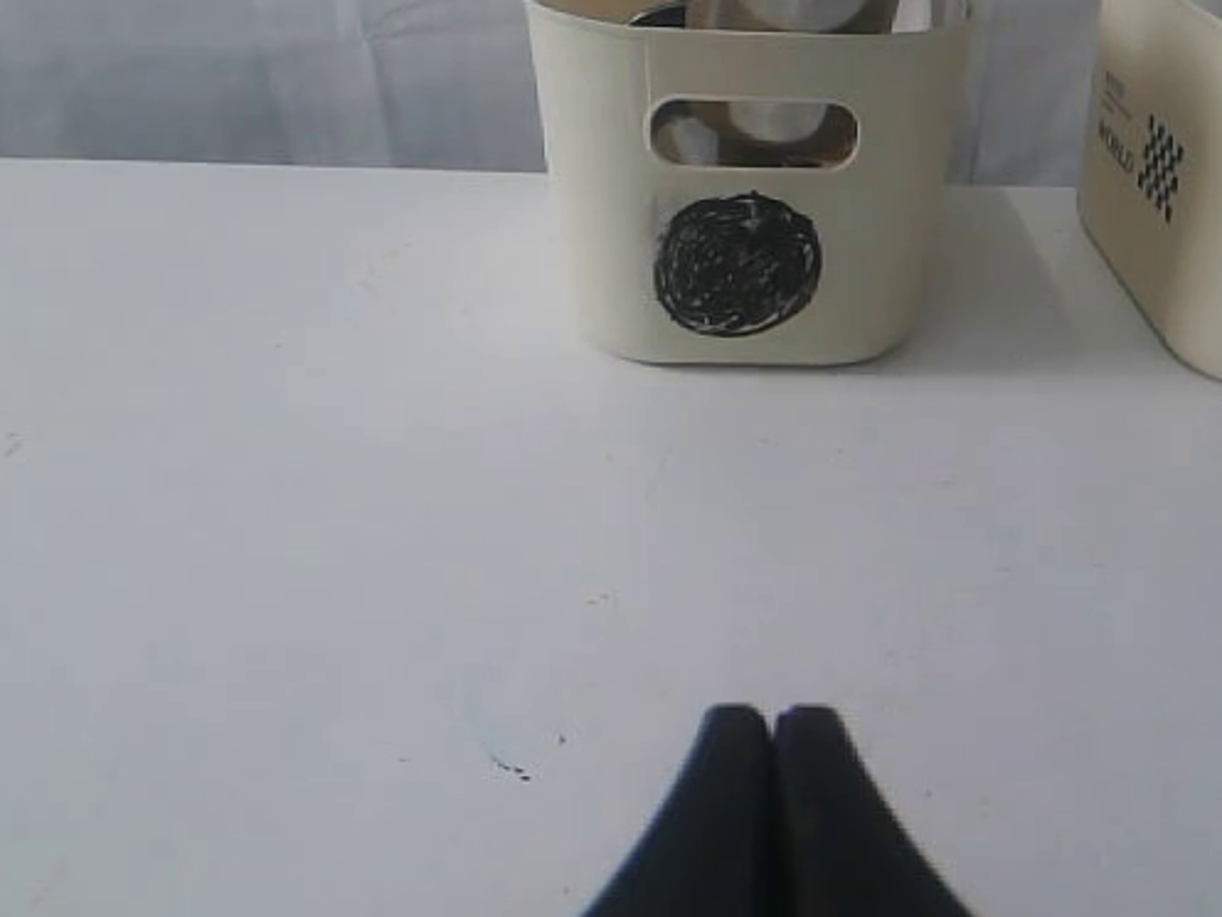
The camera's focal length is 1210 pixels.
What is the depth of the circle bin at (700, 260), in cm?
46.8
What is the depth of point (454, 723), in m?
0.34
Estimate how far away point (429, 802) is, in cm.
32.1
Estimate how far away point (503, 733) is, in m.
0.34
